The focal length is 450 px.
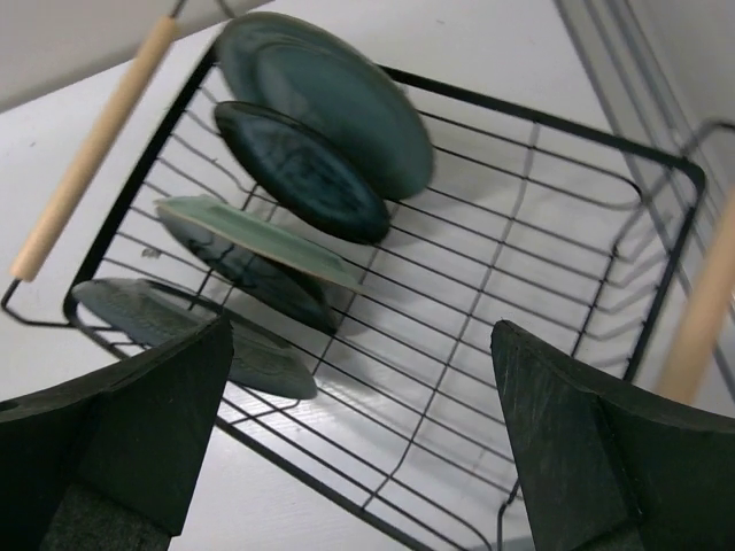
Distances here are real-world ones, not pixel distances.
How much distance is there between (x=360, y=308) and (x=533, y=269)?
18.1 cm

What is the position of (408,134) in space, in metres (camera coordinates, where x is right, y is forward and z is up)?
(0.026, 0.378, 0.115)

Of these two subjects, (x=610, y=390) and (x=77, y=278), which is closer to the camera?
(x=610, y=390)

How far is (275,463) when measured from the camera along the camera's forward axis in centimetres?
31.6

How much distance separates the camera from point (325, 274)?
0.352 m

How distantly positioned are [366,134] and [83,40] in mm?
483

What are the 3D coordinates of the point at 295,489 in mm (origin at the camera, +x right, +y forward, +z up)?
(-83, 455, -221)

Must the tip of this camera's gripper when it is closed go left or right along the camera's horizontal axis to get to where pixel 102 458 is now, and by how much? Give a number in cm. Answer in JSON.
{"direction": "left", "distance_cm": 4.4}

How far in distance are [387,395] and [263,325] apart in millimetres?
159

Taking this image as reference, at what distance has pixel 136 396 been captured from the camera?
91mm

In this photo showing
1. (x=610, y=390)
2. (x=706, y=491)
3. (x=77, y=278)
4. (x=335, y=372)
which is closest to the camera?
(x=706, y=491)

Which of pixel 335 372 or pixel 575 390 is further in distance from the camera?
pixel 335 372

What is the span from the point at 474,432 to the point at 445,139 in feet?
1.020

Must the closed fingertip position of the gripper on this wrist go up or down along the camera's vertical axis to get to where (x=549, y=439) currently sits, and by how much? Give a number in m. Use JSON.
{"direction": "down", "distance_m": 0.018}

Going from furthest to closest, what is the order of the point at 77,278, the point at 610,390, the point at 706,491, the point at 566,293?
the point at 566,293
the point at 77,278
the point at 610,390
the point at 706,491

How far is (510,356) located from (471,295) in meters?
0.330

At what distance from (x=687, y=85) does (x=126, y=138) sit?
0.689 metres

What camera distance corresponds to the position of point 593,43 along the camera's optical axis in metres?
0.513

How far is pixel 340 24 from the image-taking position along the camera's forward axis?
0.584m

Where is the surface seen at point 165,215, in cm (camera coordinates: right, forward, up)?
(-16.6, 35.2, 4.5)

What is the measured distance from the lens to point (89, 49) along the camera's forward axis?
624 millimetres

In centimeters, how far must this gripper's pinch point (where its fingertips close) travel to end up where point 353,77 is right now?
26.0

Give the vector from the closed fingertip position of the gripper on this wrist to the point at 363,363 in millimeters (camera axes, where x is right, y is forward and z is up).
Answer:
(-9, 317, -75)

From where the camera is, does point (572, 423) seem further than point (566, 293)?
No

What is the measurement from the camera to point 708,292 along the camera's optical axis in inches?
9.42

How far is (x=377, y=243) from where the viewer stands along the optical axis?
48.0cm

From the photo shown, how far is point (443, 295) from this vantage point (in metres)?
0.459
